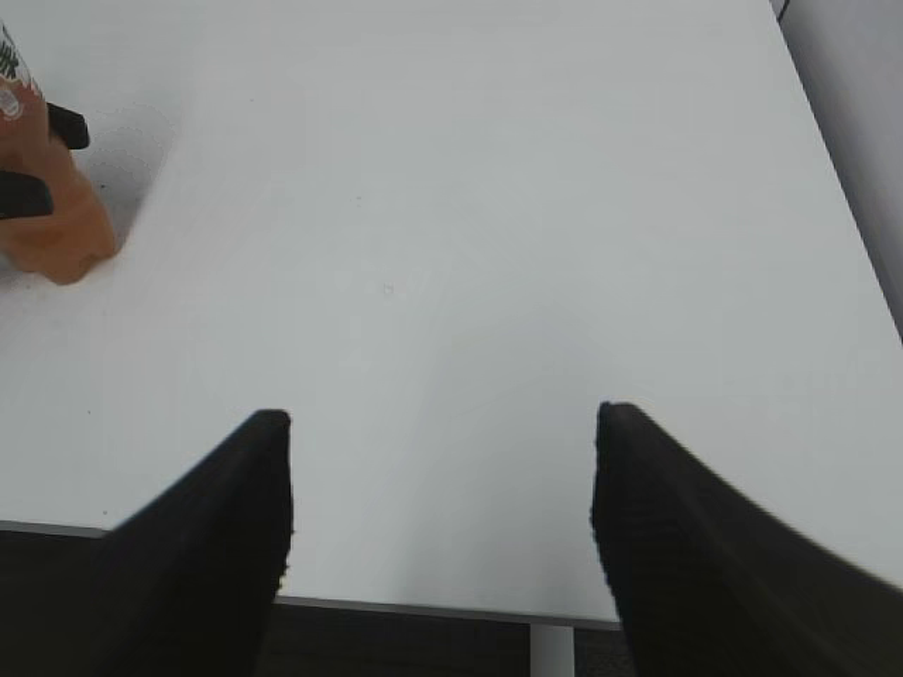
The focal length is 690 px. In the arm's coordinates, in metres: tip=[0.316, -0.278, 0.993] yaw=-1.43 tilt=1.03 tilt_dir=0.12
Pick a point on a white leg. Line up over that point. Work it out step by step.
White leg: at (550, 642)
Spot straight below the gripper: (421, 663)
Offset right in the picture ≈ 0.073 m
Offset up in the picture ≈ 0.021 m
Picture right, in the arm's axes = (cos(yaw), sin(yaw)) = (cos(-1.43), sin(-1.43)) = (0.140, -0.990)
Picture up, in the arm's axes = (-sin(yaw), cos(yaw)) = (0.990, 0.140)
Move = offset right × picture right + offset up × picture up = 0.073 × (0.140, -0.990) + 0.021 × (0.990, 0.140) = (0.031, -0.069) m
Target = tip + move = (0.316, -0.278) + (0.031, -0.069) = (0.347, -0.347) m
Length of the move = √(0.031² + (-0.069)²) = 0.076 m
Already lined up (within 0.02 m)? 0.076 ≥ 0.02, so no
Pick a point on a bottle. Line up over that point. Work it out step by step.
Bottle: at (58, 246)
Spot straight below the gripper: (421, 663)
Offset right in the picture ≈ -0.208 m
Offset up in the picture ≈ 0.215 m
Picture right, in the arm's axes = (cos(yaw), sin(yaw)) = (cos(-1.43), sin(-1.43)) = (0.140, -0.990)
Picture up, in the arm's axes = (-sin(yaw), cos(yaw)) = (0.990, 0.140)
Move = offset right × picture right + offset up × picture up = -0.208 × (0.140, -0.990) + 0.215 × (0.990, 0.140) = (0.184, 0.236) m
Target = tip + move = (0.316, -0.278) + (0.184, 0.236) = (0.500, -0.042) m
Length of the move = √(0.184² + 0.236²) = 0.299 m
Already lined up (within 0.02 m)? 0.299 ≥ 0.02, so no
